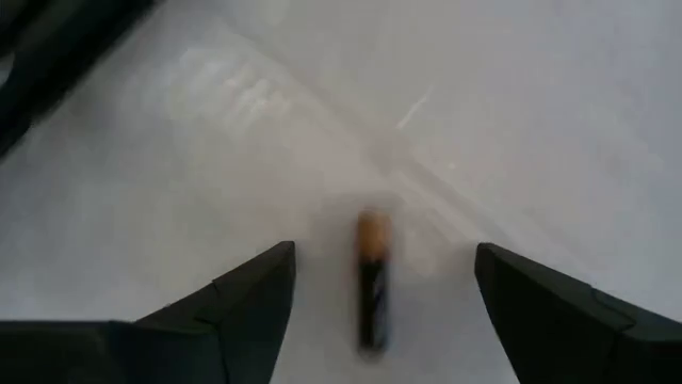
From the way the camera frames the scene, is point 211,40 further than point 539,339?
Yes

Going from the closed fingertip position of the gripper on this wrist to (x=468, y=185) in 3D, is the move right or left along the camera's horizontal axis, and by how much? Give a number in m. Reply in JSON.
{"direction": "right", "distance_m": 0.033}

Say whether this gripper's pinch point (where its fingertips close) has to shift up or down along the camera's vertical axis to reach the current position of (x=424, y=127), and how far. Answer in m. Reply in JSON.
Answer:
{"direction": "up", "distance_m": 0.043}

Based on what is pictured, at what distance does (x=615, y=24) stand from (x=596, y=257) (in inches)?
3.32

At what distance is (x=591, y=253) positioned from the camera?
118 mm

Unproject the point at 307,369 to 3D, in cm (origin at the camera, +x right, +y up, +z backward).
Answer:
(-1.3, -5.9, -11.7)

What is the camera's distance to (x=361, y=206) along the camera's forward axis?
12.1 centimetres

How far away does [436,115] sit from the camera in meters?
0.12

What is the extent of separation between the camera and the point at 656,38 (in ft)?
0.40

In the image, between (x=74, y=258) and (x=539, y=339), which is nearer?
(x=539, y=339)

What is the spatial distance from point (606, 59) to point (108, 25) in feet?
0.59

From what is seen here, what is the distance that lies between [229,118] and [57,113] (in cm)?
6.5

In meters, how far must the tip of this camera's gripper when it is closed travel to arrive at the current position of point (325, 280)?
0.02

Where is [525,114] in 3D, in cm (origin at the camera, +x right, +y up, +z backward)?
(6.5, 2.9, -12.2)

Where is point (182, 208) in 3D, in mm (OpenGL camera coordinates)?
(-57, -5, -122)

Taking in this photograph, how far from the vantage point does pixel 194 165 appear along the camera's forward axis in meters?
0.12

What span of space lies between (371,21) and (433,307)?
104 millimetres

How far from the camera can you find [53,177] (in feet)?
0.41

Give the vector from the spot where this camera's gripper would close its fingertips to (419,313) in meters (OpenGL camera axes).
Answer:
(0.016, -0.021, -0.008)

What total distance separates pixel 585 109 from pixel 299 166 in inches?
4.08

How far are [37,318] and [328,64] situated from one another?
0.458 ft

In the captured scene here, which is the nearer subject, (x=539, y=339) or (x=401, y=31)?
(x=539, y=339)

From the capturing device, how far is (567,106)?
12.2 cm

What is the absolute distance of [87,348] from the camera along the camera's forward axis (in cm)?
3.6

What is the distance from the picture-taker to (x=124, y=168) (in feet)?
0.41
